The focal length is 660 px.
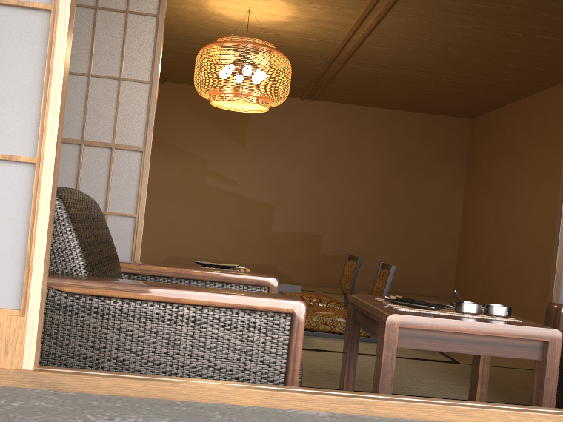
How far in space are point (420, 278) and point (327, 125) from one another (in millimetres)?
2461

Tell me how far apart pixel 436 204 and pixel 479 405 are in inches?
315

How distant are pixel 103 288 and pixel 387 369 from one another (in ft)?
2.76

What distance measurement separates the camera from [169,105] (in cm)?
876

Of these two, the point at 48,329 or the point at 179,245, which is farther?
the point at 179,245

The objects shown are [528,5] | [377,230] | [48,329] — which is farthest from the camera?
[377,230]

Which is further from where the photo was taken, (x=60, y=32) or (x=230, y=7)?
(x=230, y=7)

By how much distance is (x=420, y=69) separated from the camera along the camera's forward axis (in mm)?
6843

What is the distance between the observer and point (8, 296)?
2.74 metres

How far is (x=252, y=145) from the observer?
8.87 m

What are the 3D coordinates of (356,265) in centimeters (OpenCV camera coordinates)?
(64, 47, 563)

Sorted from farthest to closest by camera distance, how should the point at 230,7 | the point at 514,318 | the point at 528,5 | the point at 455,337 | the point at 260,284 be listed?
the point at 230,7 > the point at 528,5 > the point at 260,284 > the point at 514,318 > the point at 455,337

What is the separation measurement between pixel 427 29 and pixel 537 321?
322 cm

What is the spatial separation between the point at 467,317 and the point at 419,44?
4.43 meters

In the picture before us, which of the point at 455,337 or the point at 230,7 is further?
the point at 230,7

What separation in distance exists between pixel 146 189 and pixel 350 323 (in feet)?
3.59

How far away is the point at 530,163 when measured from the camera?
732cm

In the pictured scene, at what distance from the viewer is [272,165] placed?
889 cm

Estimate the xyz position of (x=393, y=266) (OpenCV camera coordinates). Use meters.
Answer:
(0.77, 0.39, 4.52)

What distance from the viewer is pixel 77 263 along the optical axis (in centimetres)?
182

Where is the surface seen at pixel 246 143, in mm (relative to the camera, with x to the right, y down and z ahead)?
(-474, -900, 8864)

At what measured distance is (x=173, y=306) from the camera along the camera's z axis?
68.0 inches

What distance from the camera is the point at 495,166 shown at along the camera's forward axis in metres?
8.23
